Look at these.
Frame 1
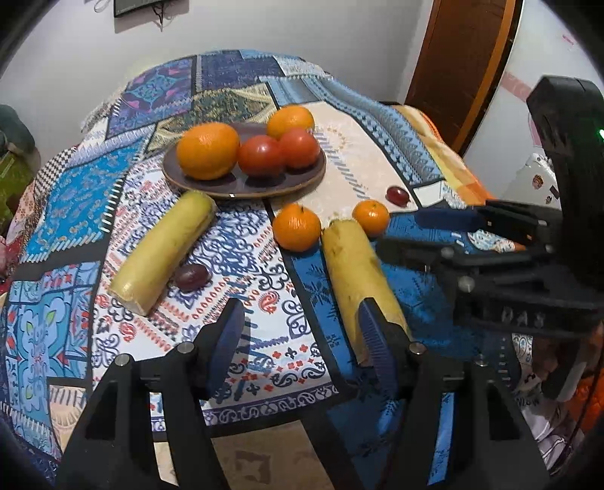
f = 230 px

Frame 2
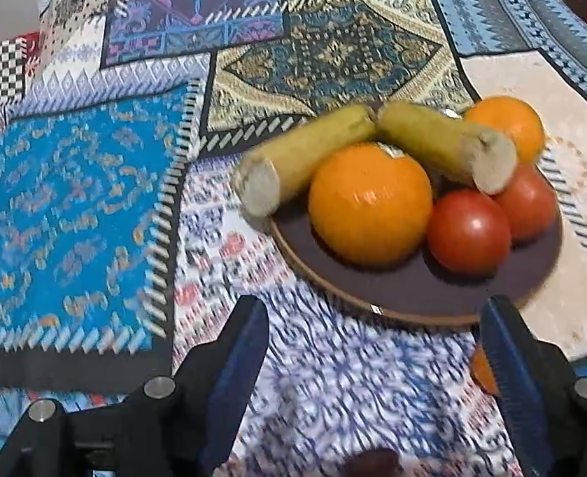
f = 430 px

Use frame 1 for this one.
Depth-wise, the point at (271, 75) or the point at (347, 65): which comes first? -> the point at (271, 75)
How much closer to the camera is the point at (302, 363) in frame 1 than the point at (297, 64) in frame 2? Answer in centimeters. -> 25.2 centimeters
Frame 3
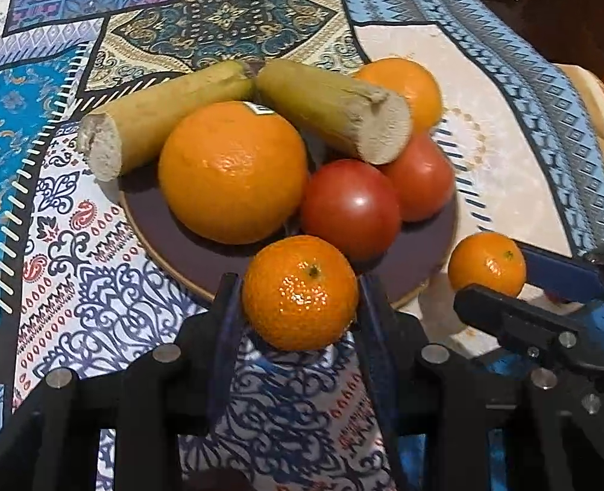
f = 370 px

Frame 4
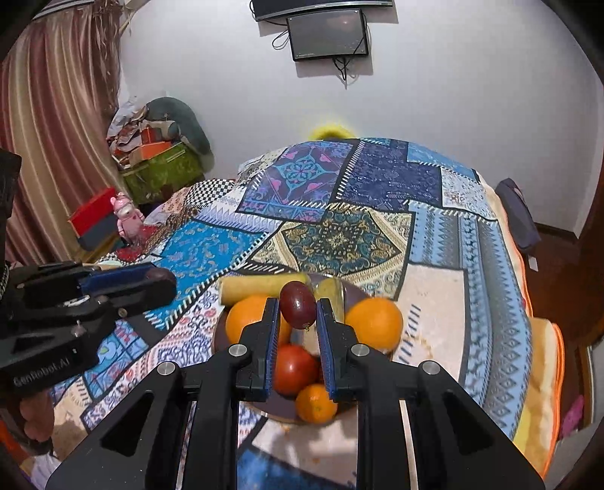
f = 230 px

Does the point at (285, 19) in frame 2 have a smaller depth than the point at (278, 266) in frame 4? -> no
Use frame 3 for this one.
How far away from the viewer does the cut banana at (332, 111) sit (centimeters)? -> 16.6 centimeters
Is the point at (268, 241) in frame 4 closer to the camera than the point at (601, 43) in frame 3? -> yes
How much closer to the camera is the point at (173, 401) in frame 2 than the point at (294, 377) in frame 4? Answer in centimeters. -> 9.5 centimeters
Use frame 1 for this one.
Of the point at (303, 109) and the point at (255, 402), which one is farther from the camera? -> the point at (303, 109)
